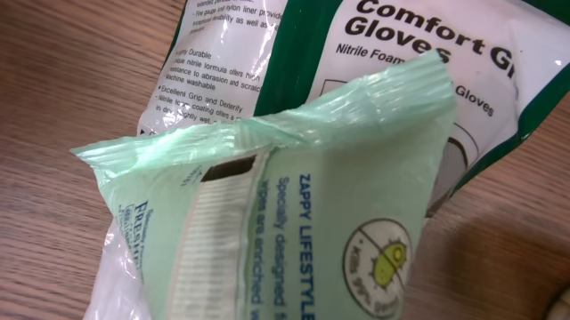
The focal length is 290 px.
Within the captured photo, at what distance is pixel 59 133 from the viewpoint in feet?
0.427

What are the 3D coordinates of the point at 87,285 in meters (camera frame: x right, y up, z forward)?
(-0.098, -0.062, 0.142)

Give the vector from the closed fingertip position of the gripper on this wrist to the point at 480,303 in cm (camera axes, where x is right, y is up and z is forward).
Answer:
(10.9, -4.6, 6.4)

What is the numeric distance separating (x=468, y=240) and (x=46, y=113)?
21.6 cm

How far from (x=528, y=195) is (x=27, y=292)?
0.259m

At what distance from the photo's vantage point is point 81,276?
0.141m

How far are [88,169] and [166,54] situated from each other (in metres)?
0.064

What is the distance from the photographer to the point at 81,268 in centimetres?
14.0

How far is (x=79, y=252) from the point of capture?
0.139 m

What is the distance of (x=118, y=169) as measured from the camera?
9.8 cm

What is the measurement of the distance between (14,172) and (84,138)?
36mm

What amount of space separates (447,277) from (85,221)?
0.188 m

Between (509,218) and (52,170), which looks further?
(509,218)

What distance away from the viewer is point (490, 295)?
6.24 inches

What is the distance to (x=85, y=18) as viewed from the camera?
0.124m

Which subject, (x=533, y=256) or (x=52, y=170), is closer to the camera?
(x=52, y=170)

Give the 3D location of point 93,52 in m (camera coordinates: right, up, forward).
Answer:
(-0.085, 0.048, 0.126)

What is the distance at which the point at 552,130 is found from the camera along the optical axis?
0.147 m

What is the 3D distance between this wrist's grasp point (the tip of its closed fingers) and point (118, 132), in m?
0.097

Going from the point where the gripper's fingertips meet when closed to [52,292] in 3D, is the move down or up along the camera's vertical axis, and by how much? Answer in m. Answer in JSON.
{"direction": "down", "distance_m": 0.031}

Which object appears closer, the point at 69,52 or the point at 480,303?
the point at 69,52

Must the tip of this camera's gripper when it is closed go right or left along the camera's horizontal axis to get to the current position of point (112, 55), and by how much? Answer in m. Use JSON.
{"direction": "left", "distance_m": 0.076}

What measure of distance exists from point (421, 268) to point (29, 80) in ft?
0.686

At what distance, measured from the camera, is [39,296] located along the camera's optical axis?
14.1 cm

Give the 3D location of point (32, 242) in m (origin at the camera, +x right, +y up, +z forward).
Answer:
(-0.121, -0.039, 0.137)
